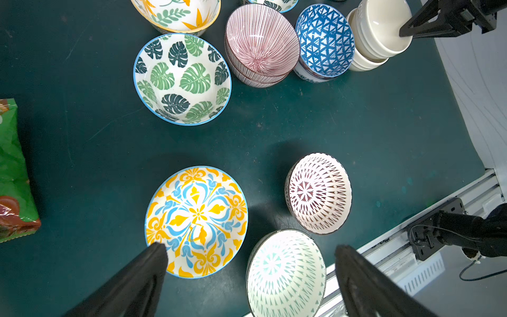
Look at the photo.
What distance is the yellow floral bowl at (196, 220) from the robot's fingertips? A rough figure will do. Don't use digits.
=> eighteen centimetres
Using the camera on the wrist, should the hand be nudged up or down to point right at the striped bowl at (261, 36)?
=> up
What lateral and vertical jog brings the TCP onto the line toward the blue bowl at (323, 28)? A rough figure will do. Don't use digits.
=> right by thirteen centimetres; up by thirteen centimetres
How far should you strafe to line up with the striped bowl at (261, 36)? A rough figure will do. Don't use digits.
=> right by two centimetres
